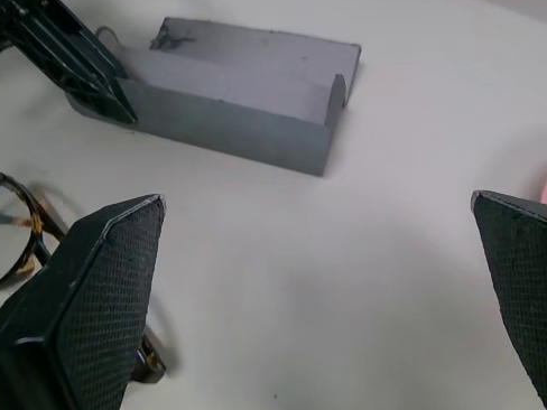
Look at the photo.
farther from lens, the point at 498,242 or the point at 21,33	point at 21,33
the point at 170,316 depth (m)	0.185
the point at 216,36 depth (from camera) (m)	0.308
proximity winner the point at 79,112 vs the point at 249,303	point at 249,303
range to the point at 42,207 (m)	0.216
